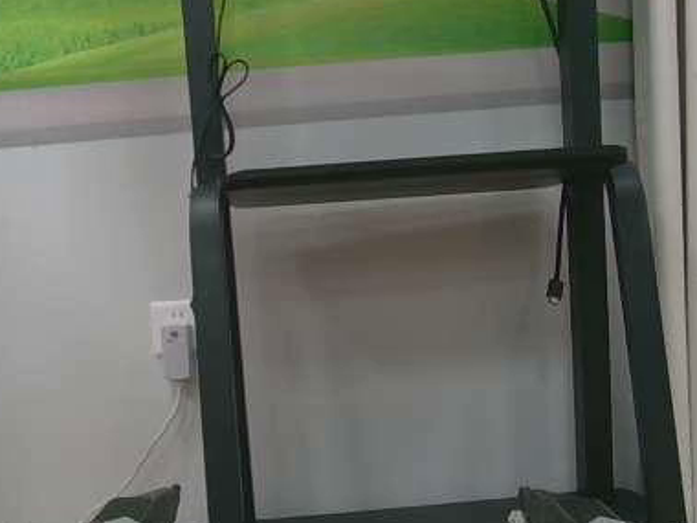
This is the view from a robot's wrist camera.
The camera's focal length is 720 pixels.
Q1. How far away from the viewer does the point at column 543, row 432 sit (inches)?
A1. 45.2 in.

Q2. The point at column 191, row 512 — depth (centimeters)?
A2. 110.8 cm.

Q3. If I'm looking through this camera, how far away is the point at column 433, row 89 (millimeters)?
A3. It's roughly 1138 mm from the lens.

